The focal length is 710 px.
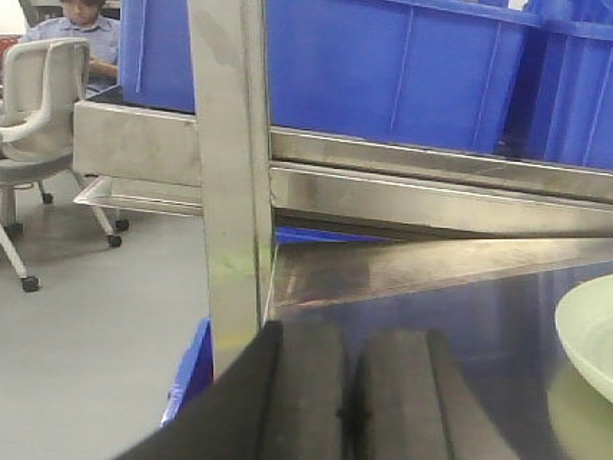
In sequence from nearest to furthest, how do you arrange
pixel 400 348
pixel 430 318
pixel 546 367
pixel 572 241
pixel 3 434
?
1. pixel 400 348
2. pixel 546 367
3. pixel 430 318
4. pixel 572 241
5. pixel 3 434

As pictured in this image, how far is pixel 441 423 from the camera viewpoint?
0.09m

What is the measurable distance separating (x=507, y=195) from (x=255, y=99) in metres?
0.26

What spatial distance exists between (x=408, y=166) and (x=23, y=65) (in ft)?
6.94

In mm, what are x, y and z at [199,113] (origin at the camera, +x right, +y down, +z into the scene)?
(-94, -102, 622)

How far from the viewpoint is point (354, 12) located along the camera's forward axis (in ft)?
2.45

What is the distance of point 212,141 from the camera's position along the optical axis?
629mm

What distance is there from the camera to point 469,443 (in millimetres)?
82

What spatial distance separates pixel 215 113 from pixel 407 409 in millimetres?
555

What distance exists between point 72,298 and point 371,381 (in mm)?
2551

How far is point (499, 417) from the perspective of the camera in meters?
0.36

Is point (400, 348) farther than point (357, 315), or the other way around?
point (357, 315)

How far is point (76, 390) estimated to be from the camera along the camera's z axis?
6.373ft

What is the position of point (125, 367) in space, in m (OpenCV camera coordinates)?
(-0.513, 0.390, 2.052)

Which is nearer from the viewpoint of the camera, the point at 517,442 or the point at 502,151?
the point at 517,442

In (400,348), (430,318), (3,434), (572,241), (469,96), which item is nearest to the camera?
(400,348)

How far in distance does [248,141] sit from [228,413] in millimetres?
553

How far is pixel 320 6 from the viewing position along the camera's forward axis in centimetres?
74.5

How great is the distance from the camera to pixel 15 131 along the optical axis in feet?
8.02

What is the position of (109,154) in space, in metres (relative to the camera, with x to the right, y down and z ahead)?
(-0.189, -0.073, 0.689)

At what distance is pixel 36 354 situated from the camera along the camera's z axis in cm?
212.9

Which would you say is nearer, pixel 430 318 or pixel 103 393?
pixel 430 318

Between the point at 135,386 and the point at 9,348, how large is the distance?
470 millimetres
